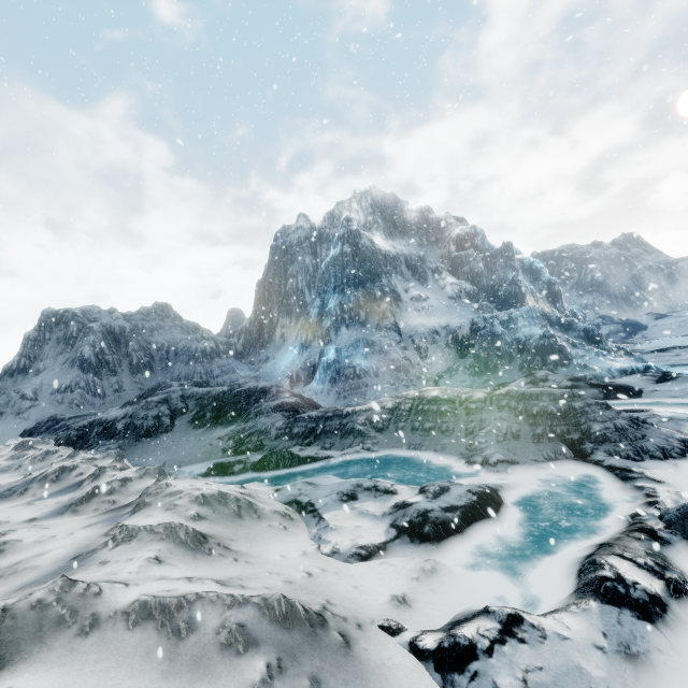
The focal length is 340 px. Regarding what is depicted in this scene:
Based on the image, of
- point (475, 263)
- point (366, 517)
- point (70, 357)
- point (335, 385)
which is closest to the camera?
point (366, 517)

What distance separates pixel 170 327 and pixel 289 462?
31694 millimetres

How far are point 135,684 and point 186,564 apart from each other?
5.99 ft

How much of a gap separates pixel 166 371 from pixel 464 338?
26.5m

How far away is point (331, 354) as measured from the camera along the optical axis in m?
25.9

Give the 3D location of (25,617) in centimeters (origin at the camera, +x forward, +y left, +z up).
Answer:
(312, 289, -248)

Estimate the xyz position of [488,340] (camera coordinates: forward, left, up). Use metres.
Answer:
(24.17, -10.16, 0.26)

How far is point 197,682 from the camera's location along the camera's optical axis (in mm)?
2834

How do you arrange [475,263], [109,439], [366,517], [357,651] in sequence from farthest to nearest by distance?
[475,263] > [109,439] > [366,517] > [357,651]

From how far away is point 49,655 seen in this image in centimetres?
288

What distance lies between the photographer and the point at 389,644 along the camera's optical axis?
363 centimetres

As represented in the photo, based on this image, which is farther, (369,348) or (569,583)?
(369,348)

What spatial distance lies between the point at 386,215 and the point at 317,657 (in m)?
52.2

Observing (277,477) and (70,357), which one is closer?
(277,477)

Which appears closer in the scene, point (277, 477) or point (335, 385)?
point (277, 477)

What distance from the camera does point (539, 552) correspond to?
5566 mm

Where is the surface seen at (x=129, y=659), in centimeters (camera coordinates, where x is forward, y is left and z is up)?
(295, 184, -270)

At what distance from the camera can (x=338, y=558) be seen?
5.43 m

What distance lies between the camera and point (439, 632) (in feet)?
12.2

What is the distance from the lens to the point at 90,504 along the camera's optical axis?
7809 millimetres

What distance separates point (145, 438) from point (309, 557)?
43.7 feet

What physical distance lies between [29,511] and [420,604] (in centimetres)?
875

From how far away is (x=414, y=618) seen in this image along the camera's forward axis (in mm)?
4066
